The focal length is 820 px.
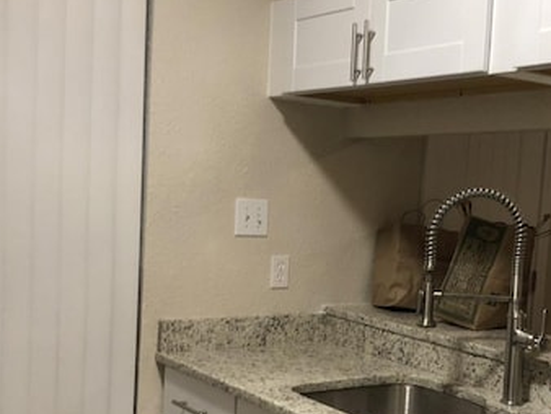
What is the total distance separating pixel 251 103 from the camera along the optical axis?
8.65ft

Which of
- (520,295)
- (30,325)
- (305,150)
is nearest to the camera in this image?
(520,295)

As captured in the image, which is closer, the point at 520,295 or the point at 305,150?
the point at 520,295

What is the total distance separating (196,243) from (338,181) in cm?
54

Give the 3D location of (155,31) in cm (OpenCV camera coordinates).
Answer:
(-34, -50, 247)

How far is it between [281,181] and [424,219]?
58 centimetres

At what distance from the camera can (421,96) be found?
248cm

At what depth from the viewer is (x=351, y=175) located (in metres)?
2.82

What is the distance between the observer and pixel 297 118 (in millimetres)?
2717

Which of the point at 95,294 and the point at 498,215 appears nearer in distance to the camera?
the point at 95,294

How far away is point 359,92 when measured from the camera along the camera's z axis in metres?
2.51

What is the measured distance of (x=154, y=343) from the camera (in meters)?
2.52

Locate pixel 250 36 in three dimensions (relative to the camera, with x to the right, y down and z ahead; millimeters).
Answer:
(-74, -524, 2628)

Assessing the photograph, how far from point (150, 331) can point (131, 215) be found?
1.16 feet

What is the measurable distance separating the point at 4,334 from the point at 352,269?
44.9 inches

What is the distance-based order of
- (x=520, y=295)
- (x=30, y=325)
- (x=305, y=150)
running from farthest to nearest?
(x=305, y=150) > (x=30, y=325) > (x=520, y=295)

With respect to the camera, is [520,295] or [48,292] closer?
[520,295]

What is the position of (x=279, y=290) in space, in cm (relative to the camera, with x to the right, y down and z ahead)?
(1, 28, 271)

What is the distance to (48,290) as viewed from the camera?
7.67ft

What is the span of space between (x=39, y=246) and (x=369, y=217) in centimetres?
110

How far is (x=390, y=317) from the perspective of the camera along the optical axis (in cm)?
264

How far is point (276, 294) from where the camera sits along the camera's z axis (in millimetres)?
2704

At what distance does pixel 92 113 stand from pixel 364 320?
1.03m
